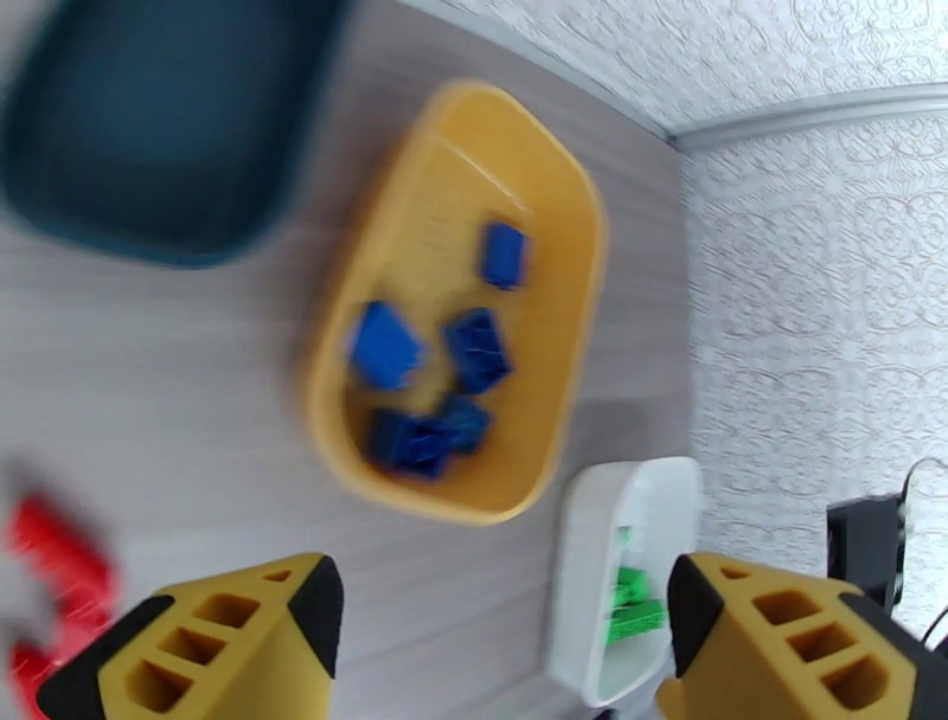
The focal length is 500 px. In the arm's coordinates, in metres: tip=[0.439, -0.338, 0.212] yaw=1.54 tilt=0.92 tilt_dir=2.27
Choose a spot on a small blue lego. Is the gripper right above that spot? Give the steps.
Small blue lego: at (386, 351)
Spot straight below the gripper: (225, 468)
Error right in the picture ≈ 0.079 m
Error up in the picture ≈ 0.064 m
Picture right, in the arm's axes = (cos(yaw), sin(yaw)) = (cos(1.54), sin(1.54)) = (0.031, 1.000)
Picture up, in the arm's axes = (-sin(yaw), cos(yaw)) = (-1.000, 0.031)
Move = error right * picture right + error up * picture up = 0.079 * (0.031, 1.000) + 0.064 * (-1.000, 0.031) = (-0.062, 0.081) m
New position = tip + move = (0.439, -0.338) + (-0.062, 0.081) = (0.377, -0.257) m
Distance to move = sqrt((-0.062)^2 + 0.081^2) = 0.102 m
Lined up (within 0.02 m)? 0.102 >= 0.02, so no
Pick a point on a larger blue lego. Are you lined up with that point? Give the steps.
Larger blue lego: at (472, 339)
Spot straight below the gripper: (225, 468)
Error right in the picture ≈ 0.151 m
Error up in the picture ≈ 0.078 m
Picture right, in the arm's axes = (cos(yaw), sin(yaw)) = (cos(1.54), sin(1.54)) = (0.031, 1.000)
Picture up, in the arm's axes = (-sin(yaw), cos(yaw)) = (-1.000, 0.031)
Move = error right * picture right + error up * picture up = 0.151 * (0.031, 1.000) + 0.078 * (-1.000, 0.031) = (-0.073, 0.153) m
New position = tip + move = (0.439, -0.338) + (-0.073, 0.153) = (0.366, -0.185) m
Distance to move = sqrt((-0.073)^2 + 0.153^2) = 0.170 m
Lined up (within 0.02 m)? 0.170 >= 0.02, so no
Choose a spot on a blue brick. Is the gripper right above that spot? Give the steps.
Blue brick: at (459, 406)
Spot straight below the gripper: (225, 468)
Error right in the picture ≈ 0.143 m
Error up in the picture ≈ 0.034 m
Picture right, in the arm's axes = (cos(yaw), sin(yaw)) = (cos(1.54), sin(1.54)) = (0.031, 1.000)
Picture up, in the arm's axes = (-sin(yaw), cos(yaw)) = (-1.000, 0.031)
Move = error right * picture right + error up * picture up = 0.143 * (0.031, 1.000) + 0.034 * (-1.000, 0.031) = (-0.030, 0.144) m
New position = tip + move = (0.439, -0.338) + (-0.030, 0.144) = (0.409, -0.194) m
Distance to move = sqrt((-0.030)^2 + 0.144^2) = 0.147 m
Lined up (within 0.02 m)? 0.147 >= 0.02, so no
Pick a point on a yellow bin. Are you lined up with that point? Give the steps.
Yellow bin: at (479, 161)
Spot straight below the gripper: (225, 468)
Error right in the picture ≈ 0.154 m
Error up in the picture ≈ 0.204 m
Picture right, in the arm's axes = (cos(yaw), sin(yaw)) = (cos(1.54), sin(1.54)) = (0.031, 1.000)
Picture up, in the arm's axes = (-sin(yaw), cos(yaw)) = (-1.000, 0.031)
Move = error right * picture right + error up * picture up = 0.154 * (0.031, 1.000) + 0.204 * (-1.000, 0.031) = (-0.199, 0.160) m
New position = tip + move = (0.439, -0.338) + (-0.199, 0.160) = (0.240, -0.178) m
Distance to move = sqrt((-0.199)^2 + 0.160^2) = 0.255 m
Lined up (within 0.02 m)? 0.255 >= 0.02, so no
